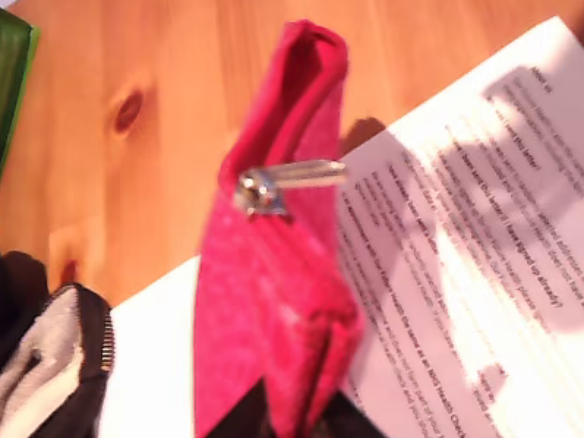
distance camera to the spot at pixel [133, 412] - 13.4 in
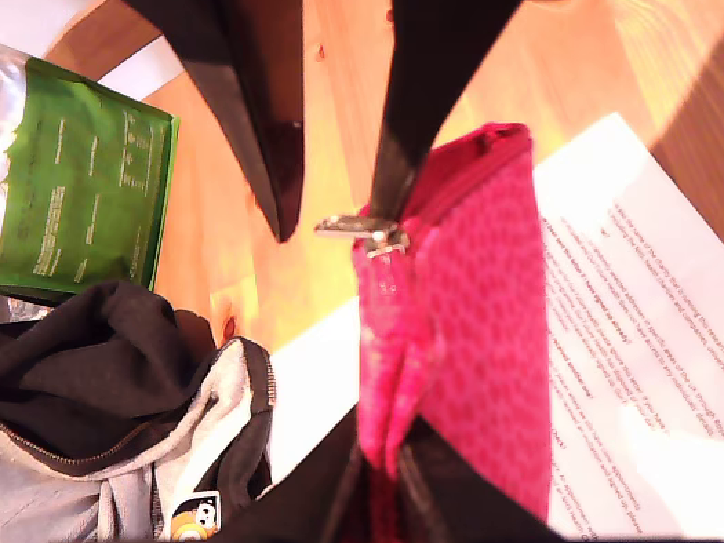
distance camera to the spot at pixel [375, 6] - 18.1 in
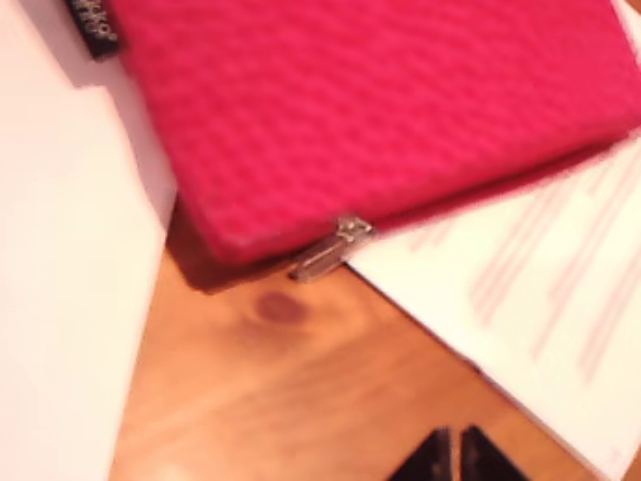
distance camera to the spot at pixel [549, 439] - 10.8 in
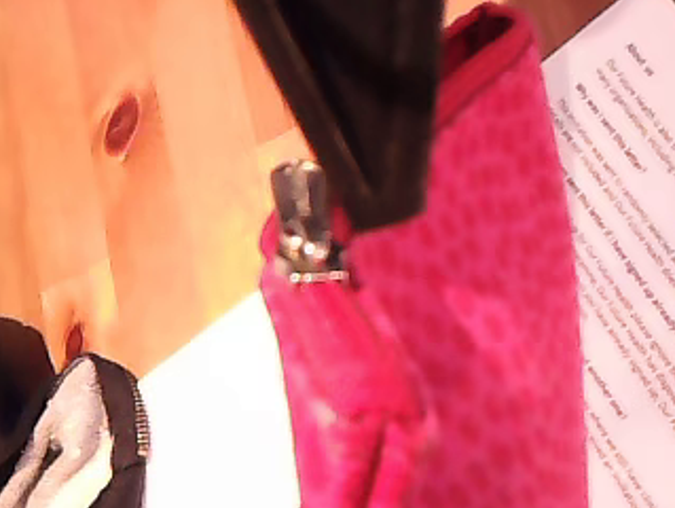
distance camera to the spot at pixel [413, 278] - 5.6 in
